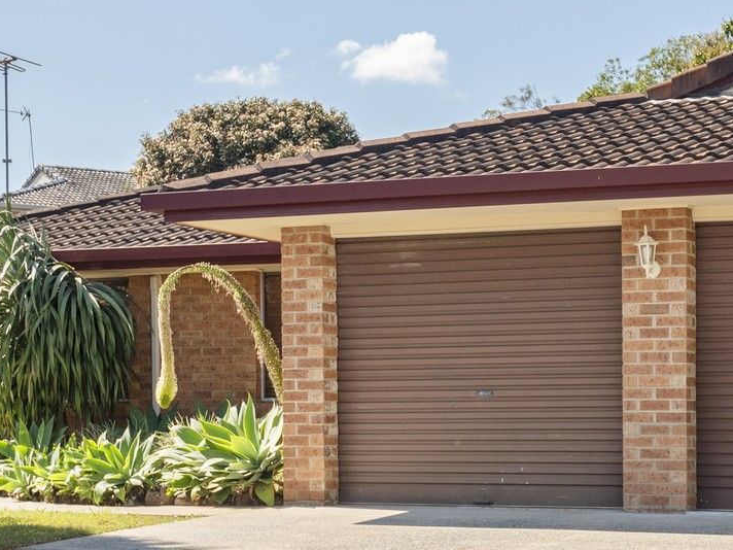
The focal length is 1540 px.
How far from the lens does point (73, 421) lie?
18817 millimetres

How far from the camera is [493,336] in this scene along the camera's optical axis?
1477 centimetres

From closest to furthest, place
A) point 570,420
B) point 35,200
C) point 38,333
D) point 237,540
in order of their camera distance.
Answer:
point 237,540, point 570,420, point 38,333, point 35,200

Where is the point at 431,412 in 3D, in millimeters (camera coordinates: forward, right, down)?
(15060, 641, 1346)

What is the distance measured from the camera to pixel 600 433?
14.3m

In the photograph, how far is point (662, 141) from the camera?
14.1 meters

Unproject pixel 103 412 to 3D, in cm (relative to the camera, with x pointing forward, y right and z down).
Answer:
(1857, -315, 165)

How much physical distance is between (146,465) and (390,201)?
4.19 meters

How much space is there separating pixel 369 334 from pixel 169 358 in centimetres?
258

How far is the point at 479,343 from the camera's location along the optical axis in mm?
14831

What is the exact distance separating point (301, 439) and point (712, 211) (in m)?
4.65

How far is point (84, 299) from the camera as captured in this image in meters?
18.3

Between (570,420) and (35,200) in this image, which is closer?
(570,420)

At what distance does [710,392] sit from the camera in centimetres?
1396

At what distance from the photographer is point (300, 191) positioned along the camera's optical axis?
14.3 m

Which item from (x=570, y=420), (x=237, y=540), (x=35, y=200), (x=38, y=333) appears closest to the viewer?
(x=237, y=540)

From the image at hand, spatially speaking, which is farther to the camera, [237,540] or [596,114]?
[596,114]

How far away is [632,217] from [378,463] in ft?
11.8

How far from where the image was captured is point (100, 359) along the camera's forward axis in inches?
717

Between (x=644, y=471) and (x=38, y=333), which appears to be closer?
(x=644, y=471)

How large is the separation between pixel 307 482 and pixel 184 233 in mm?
4888

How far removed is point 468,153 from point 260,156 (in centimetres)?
2526

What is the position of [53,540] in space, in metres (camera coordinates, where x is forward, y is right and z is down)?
(12.46, -2.52, 2.13)
